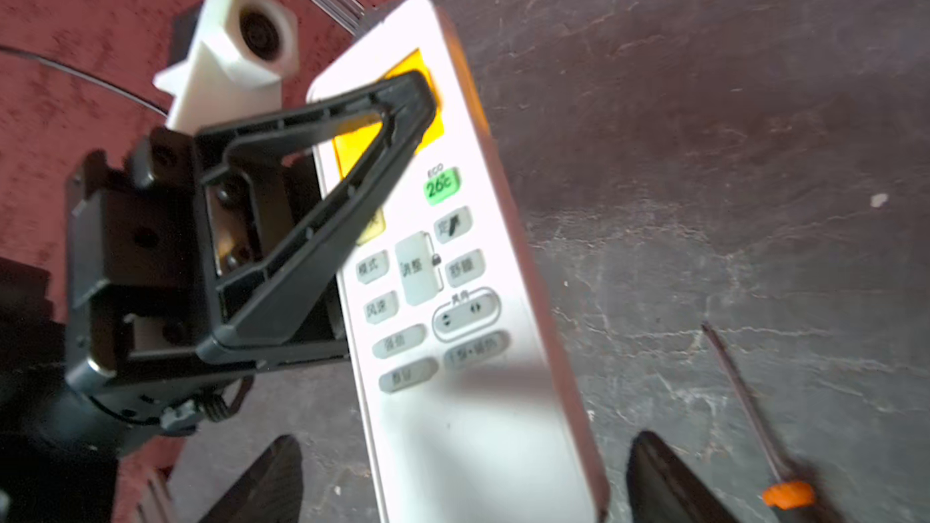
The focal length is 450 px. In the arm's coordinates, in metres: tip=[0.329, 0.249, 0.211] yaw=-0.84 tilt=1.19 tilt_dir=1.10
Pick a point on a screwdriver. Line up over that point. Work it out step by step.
Screwdriver: pixel (796, 506)
Going straight down, the gripper lands at: (467, 461)
Offset right in the picture: about 0.030 m
Offset up in the picture: about -0.007 m
Picture right, in the arm's axes = (cos(yaw), sin(yaw)) = (cos(-0.84), sin(-0.84)) = (0.667, -0.745)
Picture up, in the arm's axes = (-sin(yaw), cos(yaw)) = (0.745, 0.667)
Move = offset right * picture right + offset up * picture up = 0.030 * (0.667, -0.745) + (-0.007) * (0.745, 0.667) = (0.015, -0.027) m
Goal = tip + move = (0.329, 0.249) + (0.015, -0.027) = (0.344, 0.222) m
Distance to move = sqrt(0.015^2 + (-0.027)^2) = 0.031 m
Lined up already (within 0.02 m)? 0.031 >= 0.02, so no
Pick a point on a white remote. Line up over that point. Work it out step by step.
White remote: pixel (470, 368)
Going straight down, the gripper lands at: (467, 461)
Offset right in the picture: about 0.005 m
Offset up in the picture: about 0.017 m
Picture right, in the arm's axes = (cos(yaw), sin(yaw)) = (cos(-0.84), sin(-0.84)) = (0.667, -0.745)
Picture up, in the arm's axes = (-sin(yaw), cos(yaw)) = (0.745, 0.667)
Move = offset right * picture right + offset up * picture up = 0.005 * (0.667, -0.745) + 0.017 * (0.745, 0.667) = (0.016, 0.008) m
Goal = tip + move = (0.329, 0.249) + (0.016, 0.008) = (0.345, 0.257) m
Distance to move = sqrt(0.016^2 + 0.008^2) = 0.018 m
Lined up already (within 0.02 m)? 0.018 < 0.02, so yes
